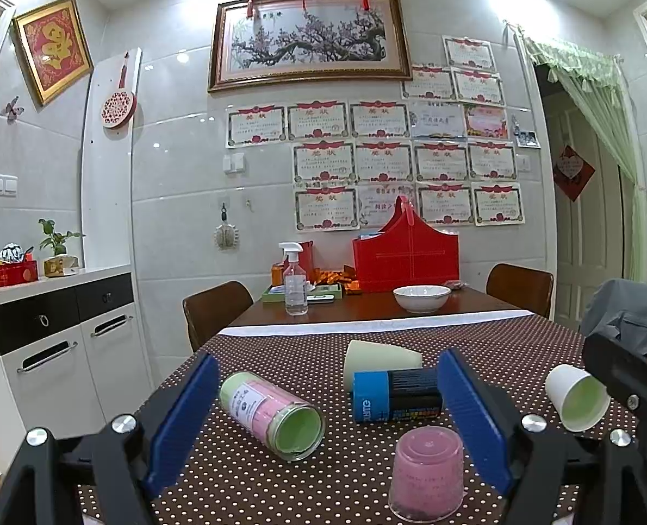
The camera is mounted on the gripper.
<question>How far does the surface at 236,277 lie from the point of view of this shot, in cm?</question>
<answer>149.9 cm.</answer>
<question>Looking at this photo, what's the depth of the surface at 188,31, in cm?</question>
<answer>139.4 cm.</answer>
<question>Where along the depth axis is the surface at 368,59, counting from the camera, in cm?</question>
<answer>139.3 cm.</answer>
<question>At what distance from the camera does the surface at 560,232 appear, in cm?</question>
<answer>215.1 cm.</answer>
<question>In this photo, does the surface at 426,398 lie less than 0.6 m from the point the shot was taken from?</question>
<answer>Yes.</answer>
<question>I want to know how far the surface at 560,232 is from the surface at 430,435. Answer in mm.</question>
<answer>2627 mm.</answer>
